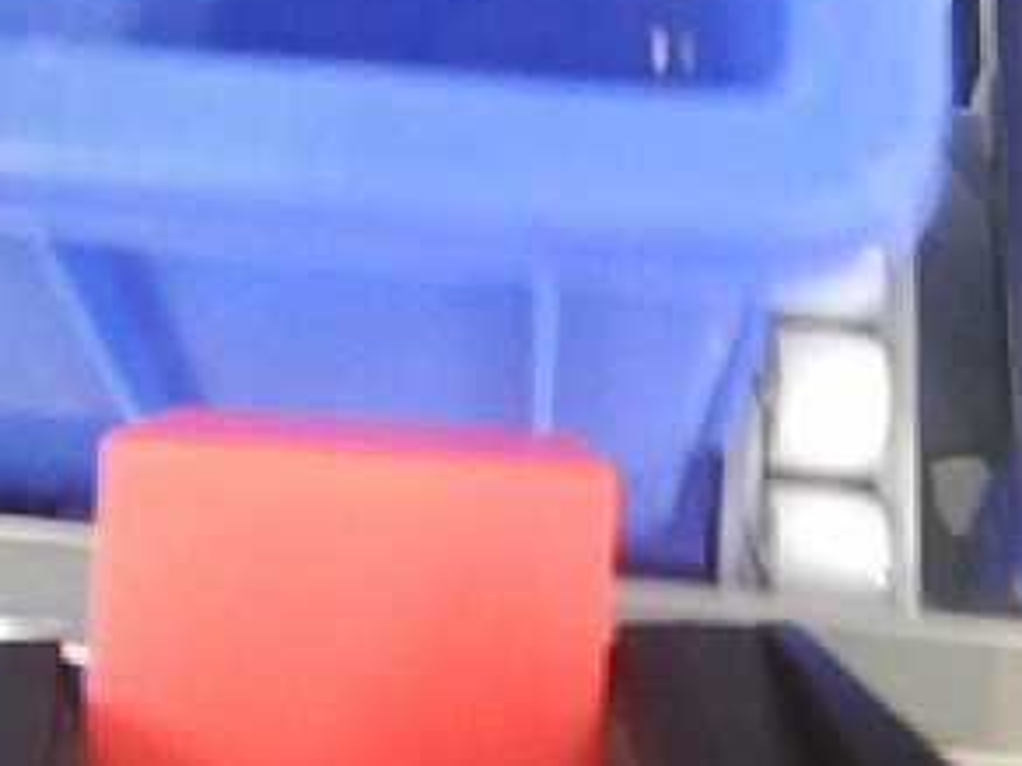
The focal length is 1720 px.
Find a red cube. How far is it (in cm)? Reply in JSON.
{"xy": [348, 694], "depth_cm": 11.0}
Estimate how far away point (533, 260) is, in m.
0.201
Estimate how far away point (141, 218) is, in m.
0.207
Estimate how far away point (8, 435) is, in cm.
32.1
